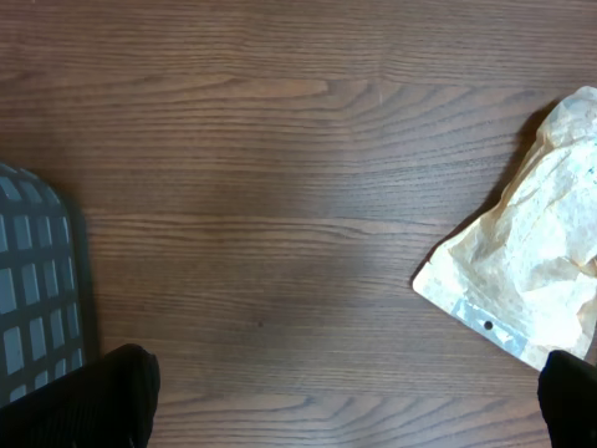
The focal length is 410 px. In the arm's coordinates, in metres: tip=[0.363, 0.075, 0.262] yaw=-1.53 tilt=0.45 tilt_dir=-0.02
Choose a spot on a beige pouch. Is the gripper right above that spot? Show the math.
Beige pouch: at (513, 275)
Spot straight below the gripper: (334, 260)
Offset right in the image ≈ 0.146 m
Offset up in the image ≈ -0.008 m
Image right, in the arm's axes = (cos(yaw), sin(yaw)) = (cos(-1.53), sin(-1.53)) = (0.041, -0.999)
Image up, in the arm's axes = (-sin(yaw), cos(yaw)) = (0.999, 0.041)
Move = offset right × image right + offset up × image up = 0.146 × (0.041, -0.999) + (-0.008) × (0.999, 0.041) = (-0.002, -0.146) m
Goal = tip + move = (0.363, 0.075) + (-0.002, -0.146) = (0.361, -0.071) m
Length of the move = √((-0.002)² + (-0.146)²) = 0.146 m
Lined up (within 0.02 m)? 0.146 ≥ 0.02, so no
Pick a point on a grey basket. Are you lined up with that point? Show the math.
Grey basket: at (15, 346)
Spot straight below the gripper: (334, 260)
Offset right in the image ≈ -0.194 m
Offset up in the image ≈ -0.043 m
Image right, in the arm's axes = (cos(yaw), sin(yaw)) = (cos(-1.53), sin(-1.53)) = (0.041, -0.999)
Image up, in the arm's axes = (-sin(yaw), cos(yaw)) = (0.999, 0.041)
Move = offset right × image right + offset up × image up = -0.194 × (0.041, -0.999) + (-0.043) × (0.999, 0.041) = (-0.051, 0.192) m
Goal = tip + move = (0.363, 0.075) + (-0.051, 0.192) = (0.312, 0.267) m
Length of the move = √((-0.051)² + 0.192²) = 0.199 m
Lined up (within 0.02 m)? 0.199 ≥ 0.02, so no
